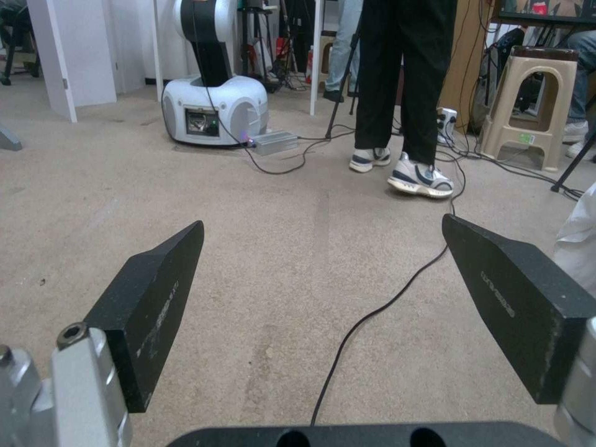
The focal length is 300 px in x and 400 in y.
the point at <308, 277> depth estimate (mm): 787
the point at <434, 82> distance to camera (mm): 1062
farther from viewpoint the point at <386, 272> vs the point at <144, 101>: point at <144, 101>
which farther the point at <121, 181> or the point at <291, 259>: point at <121, 181>
